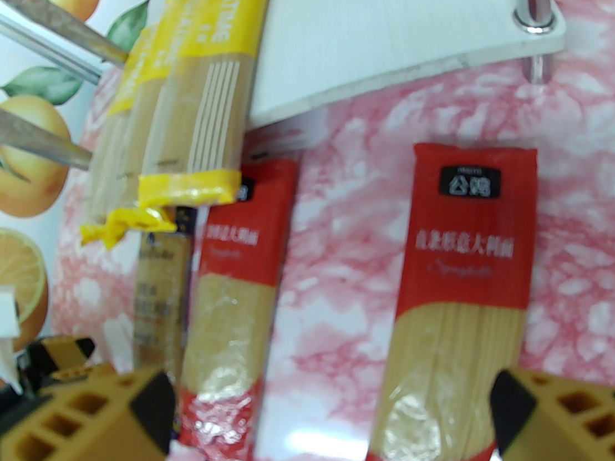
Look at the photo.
With a tolerance of 0.036 m, is the gripper pointed at the pasta package seen at (467, 270)? (yes/no) Answer: No.
from the fingertips, is the yellow pack seen at (193, 160) under 0.097 m away
(yes/no) Answer: No.
The pasta package seen at (467, 270): how far in front of the fingers, along the direction the hand points? Answer: Roughly 0.114 m.
